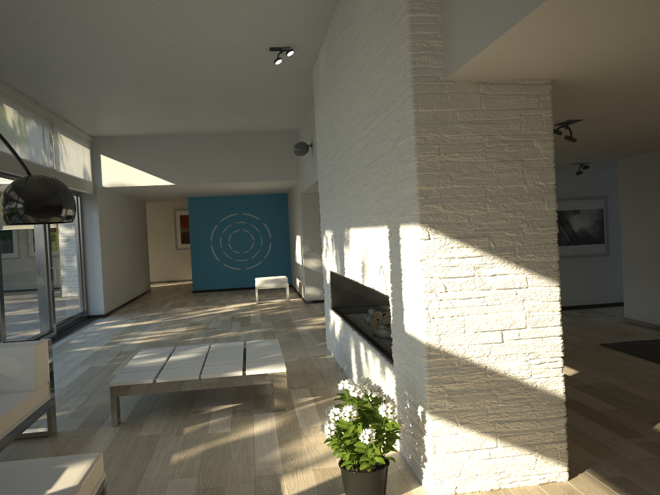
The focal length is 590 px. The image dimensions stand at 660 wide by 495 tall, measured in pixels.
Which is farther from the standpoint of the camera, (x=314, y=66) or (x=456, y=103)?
(x=314, y=66)

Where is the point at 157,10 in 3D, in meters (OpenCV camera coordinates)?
(-1.34, -1.84, 4.56)

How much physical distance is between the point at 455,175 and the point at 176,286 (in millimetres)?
13703

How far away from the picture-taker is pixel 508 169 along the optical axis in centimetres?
281

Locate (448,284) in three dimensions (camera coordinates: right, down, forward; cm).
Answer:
(56, 17, 278)

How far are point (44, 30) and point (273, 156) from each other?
5.63 meters

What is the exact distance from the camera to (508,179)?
2.81 meters

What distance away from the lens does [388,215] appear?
330 cm

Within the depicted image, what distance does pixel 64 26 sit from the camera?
480cm

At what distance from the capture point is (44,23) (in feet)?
15.4

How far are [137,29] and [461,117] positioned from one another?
3356 mm

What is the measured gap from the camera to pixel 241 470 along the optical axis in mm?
3217

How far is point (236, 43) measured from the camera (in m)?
5.43

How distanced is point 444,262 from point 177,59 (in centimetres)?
417

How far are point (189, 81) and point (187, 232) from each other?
1098 cm

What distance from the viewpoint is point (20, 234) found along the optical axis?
7043 millimetres

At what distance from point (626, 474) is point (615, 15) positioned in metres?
2.19

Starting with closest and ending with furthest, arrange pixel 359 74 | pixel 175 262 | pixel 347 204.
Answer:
1. pixel 359 74
2. pixel 347 204
3. pixel 175 262

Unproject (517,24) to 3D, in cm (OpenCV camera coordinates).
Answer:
(64, -77, 202)

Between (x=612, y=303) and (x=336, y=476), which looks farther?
(x=612, y=303)

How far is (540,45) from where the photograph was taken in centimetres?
227

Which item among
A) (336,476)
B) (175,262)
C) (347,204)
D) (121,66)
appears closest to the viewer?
(336,476)

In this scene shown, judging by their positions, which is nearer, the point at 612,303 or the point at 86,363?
the point at 86,363
